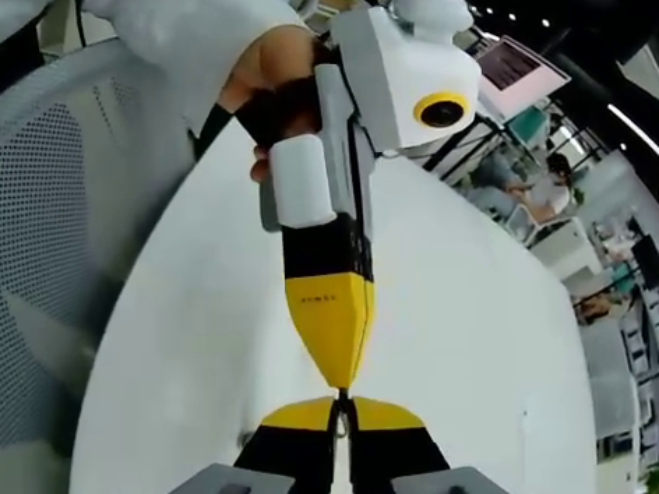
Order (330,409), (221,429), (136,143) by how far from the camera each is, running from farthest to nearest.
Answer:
(136,143) → (221,429) → (330,409)

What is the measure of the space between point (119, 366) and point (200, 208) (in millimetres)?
173

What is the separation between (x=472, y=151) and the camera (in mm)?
1734

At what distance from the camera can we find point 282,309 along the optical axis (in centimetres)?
26.8

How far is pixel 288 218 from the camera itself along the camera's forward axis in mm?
99

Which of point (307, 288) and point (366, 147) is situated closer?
point (307, 288)

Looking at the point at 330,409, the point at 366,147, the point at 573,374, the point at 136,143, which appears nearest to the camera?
the point at 330,409

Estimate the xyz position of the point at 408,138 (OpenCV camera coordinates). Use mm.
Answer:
(44, -62, 155)

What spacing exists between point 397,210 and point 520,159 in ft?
8.096

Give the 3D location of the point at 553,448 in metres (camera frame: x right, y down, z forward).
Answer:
(0.457, 0.398, 0.357)

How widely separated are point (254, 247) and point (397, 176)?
0.331 meters

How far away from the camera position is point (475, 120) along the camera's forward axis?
2.457 ft

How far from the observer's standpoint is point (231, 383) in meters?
0.207

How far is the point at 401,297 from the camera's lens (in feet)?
1.165

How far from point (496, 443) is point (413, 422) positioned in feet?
1.228

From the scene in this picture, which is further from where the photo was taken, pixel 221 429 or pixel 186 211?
pixel 186 211

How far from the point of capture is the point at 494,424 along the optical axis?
317 mm

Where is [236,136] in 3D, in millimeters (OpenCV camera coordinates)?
(-125, -152, 367)

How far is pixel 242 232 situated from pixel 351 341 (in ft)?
0.721

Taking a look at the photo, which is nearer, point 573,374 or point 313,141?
point 313,141

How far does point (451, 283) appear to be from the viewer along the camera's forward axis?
1.406ft

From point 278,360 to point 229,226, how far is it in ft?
0.461

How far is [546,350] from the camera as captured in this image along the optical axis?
1.680 feet
